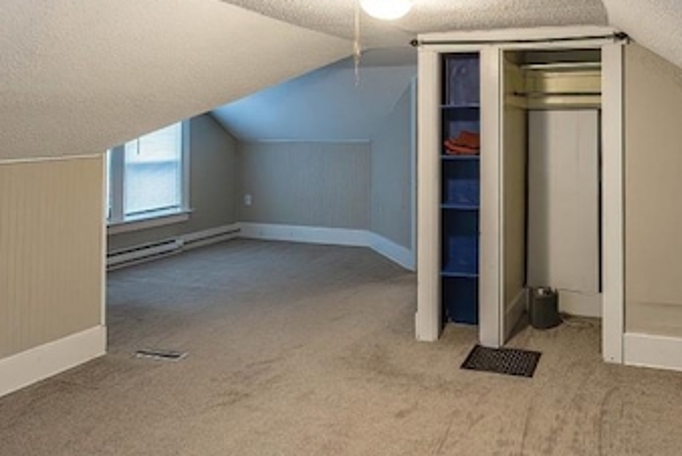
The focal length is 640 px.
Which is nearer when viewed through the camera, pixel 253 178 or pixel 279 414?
pixel 279 414

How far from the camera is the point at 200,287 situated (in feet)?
17.5

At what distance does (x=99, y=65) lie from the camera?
263 centimetres

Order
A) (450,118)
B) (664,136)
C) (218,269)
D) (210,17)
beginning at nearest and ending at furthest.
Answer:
(210,17) → (664,136) → (450,118) → (218,269)

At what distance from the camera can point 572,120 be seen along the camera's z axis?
13.1 feet

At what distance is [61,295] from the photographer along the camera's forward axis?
3546 mm

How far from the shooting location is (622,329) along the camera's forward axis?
10.7 feet

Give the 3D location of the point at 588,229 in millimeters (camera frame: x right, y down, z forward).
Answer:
(1630, 7, 4029)

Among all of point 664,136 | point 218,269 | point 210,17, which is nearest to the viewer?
point 210,17

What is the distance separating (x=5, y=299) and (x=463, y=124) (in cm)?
262

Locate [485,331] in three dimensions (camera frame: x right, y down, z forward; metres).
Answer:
(0.84, 0.60, 3.65)

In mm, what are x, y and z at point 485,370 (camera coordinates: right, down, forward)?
(754, 732, 3270)

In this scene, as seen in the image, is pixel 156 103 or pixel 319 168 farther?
pixel 319 168

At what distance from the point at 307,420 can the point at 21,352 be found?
1.51 meters

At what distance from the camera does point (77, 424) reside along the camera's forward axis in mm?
2876

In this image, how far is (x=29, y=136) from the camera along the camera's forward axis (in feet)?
9.96

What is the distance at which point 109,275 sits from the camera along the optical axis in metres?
5.87

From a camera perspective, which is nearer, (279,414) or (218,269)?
(279,414)

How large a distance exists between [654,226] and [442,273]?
4.09ft

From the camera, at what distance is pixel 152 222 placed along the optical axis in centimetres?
669

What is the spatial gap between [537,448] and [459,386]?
0.67 m

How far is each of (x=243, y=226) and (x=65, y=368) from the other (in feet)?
14.5

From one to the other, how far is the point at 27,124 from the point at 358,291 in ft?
9.15
